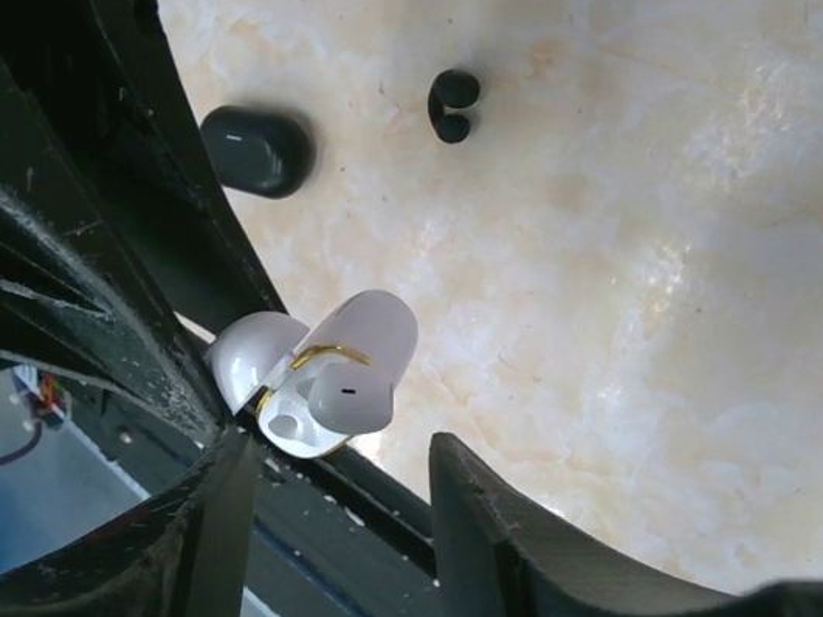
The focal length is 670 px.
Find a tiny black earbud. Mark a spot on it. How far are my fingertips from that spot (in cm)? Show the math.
Where the fingertips would meet: pixel (342, 446), depth ≈ 14.9 cm
Tiny black earbud: pixel (453, 93), depth ≈ 25.3 cm
Forward = object depth − fingertip depth = 25.3 − 14.9 = 10.4 cm
Right of the fingertips ≈ 3.9 cm
Down from the fingertips ≈ -11.9 cm
Distance = √(forward² + right² + down²) = √(10.4² + 3.9² + (-11.9)²) = 16.3 cm
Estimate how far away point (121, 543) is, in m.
0.09
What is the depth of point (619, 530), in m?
0.28
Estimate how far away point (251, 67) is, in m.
0.33
